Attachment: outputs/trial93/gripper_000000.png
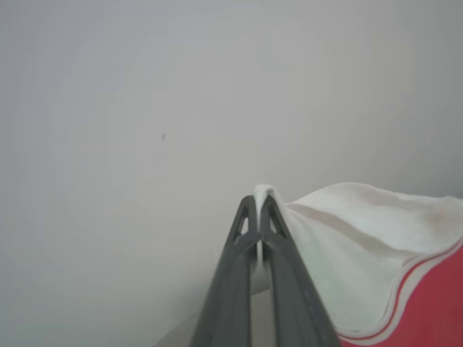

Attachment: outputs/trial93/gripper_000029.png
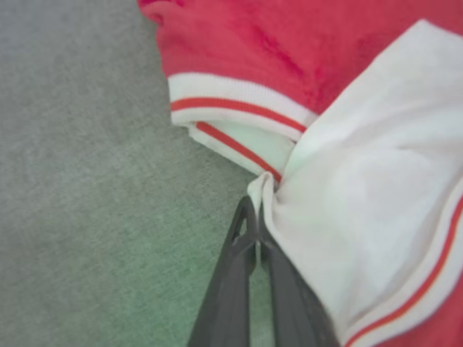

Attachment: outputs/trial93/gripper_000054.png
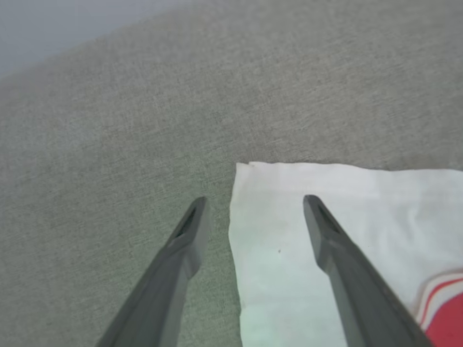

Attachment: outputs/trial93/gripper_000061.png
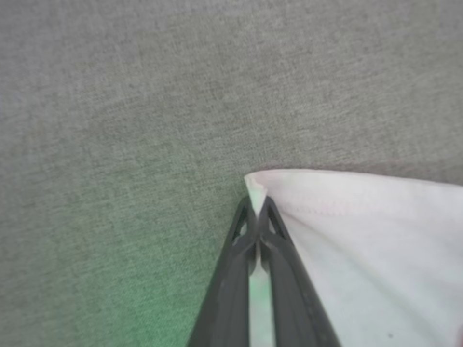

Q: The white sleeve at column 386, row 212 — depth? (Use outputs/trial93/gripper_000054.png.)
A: 0.137 m
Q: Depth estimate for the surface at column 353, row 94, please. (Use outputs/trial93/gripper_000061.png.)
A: 0.100 m
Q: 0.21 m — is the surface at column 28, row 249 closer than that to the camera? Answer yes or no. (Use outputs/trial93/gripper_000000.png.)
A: no
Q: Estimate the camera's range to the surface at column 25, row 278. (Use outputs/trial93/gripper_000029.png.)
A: 0.131 m
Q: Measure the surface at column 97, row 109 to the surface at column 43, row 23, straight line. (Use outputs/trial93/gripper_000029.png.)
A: 0.061 m
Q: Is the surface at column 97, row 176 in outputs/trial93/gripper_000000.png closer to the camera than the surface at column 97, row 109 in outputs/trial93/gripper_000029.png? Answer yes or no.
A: no
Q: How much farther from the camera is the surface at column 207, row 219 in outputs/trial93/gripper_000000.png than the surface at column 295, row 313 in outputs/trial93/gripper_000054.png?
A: 0.373 m
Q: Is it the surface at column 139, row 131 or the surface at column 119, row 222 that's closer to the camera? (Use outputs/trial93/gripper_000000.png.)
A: the surface at column 139, row 131
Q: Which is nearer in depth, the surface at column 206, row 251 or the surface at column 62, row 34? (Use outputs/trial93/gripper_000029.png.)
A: the surface at column 206, row 251
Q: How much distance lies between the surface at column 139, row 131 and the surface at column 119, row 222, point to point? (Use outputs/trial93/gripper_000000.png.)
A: 0.203 m
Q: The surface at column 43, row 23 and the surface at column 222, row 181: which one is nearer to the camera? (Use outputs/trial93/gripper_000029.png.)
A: the surface at column 222, row 181
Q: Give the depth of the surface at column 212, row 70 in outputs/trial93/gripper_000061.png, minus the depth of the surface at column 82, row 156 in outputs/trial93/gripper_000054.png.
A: -0.070 m
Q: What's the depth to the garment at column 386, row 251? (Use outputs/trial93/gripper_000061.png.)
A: 0.096 m
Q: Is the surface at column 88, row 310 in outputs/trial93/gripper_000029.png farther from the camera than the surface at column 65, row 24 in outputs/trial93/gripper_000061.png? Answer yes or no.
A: yes
